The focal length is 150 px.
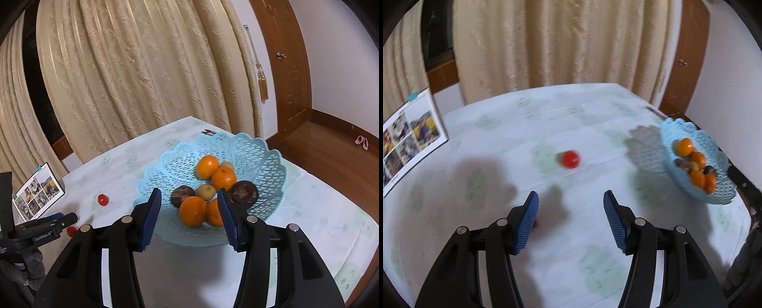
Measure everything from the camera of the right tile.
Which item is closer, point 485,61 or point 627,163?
point 627,163

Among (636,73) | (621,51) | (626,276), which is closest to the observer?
(626,276)

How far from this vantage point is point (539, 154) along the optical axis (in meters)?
0.239

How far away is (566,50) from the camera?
52.0 centimetres

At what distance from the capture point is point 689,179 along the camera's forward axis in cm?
14.8

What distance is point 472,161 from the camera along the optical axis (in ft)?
0.714

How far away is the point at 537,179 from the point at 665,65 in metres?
1.038

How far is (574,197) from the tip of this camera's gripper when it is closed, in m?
0.061

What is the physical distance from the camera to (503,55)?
1.276ft

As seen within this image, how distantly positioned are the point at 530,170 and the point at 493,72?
0.500 metres

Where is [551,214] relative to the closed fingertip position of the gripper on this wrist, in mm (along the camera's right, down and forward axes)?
(-24, 38, 40)

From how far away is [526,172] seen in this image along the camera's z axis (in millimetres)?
212

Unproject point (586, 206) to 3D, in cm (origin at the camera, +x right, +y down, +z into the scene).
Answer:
(2.0, 6.5, 18.0)

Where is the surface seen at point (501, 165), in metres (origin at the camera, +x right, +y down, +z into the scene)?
(-0.112, 0.014, 0.218)

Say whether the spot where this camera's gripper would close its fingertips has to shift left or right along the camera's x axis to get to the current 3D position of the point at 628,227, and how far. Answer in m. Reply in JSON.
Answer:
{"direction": "right", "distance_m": 0.032}

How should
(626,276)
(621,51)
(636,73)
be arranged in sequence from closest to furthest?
(626,276), (621,51), (636,73)

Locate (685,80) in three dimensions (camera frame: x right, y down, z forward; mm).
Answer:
(1400, -931, 1181)

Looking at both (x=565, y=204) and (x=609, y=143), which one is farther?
(x=609, y=143)

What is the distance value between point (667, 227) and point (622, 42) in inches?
32.53

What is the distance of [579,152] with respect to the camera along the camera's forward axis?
0.805 feet

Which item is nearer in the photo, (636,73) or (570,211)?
(570,211)

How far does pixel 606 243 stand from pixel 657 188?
12.1cm

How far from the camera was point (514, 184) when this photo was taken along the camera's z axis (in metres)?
0.197

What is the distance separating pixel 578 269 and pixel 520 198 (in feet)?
0.381

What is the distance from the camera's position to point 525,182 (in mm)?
200

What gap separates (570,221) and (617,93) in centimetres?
43.7

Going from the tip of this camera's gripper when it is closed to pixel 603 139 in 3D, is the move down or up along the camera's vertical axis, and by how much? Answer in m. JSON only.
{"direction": "up", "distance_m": 0.066}
